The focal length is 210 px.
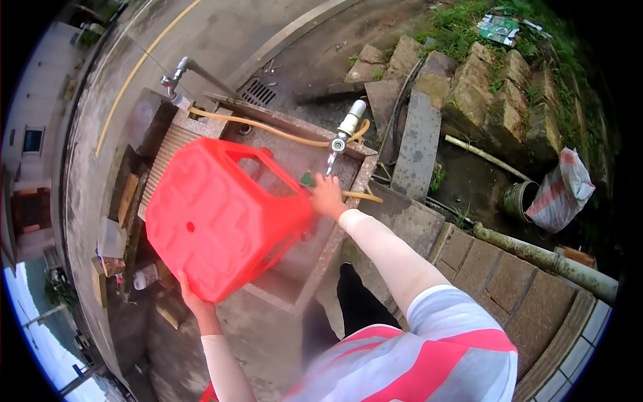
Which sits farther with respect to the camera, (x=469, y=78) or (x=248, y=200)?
(x=469, y=78)

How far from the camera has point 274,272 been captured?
0.83 meters

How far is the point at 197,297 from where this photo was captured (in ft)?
1.17

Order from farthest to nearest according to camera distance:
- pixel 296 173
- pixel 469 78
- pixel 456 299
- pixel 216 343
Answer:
1. pixel 469 78
2. pixel 296 173
3. pixel 216 343
4. pixel 456 299

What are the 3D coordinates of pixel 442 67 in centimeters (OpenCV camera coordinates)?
(103.0, -106.7, 115.1)

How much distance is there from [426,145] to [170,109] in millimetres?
1518

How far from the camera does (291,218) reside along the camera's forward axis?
46.0 cm

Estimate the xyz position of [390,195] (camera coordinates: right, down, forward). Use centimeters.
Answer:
(44.7, -3.3, 113.5)

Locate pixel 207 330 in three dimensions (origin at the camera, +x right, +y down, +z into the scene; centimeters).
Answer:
(-22.4, 27.3, 33.0)

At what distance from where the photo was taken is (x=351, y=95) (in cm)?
157.1

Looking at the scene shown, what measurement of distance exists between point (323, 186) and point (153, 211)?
43.9cm

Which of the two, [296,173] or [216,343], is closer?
[216,343]

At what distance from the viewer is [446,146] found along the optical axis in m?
1.33

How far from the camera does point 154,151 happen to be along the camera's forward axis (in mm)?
659

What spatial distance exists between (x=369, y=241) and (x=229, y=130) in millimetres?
770

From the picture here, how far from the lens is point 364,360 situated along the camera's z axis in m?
0.21

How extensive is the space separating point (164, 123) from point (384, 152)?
1.42 m

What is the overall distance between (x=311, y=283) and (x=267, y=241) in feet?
1.07

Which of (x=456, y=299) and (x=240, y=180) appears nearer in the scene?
(x=456, y=299)

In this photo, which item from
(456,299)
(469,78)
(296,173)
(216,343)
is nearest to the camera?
(456,299)

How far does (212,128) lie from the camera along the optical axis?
2.147 ft

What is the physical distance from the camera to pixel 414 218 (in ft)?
3.69

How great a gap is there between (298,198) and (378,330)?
16.29 inches
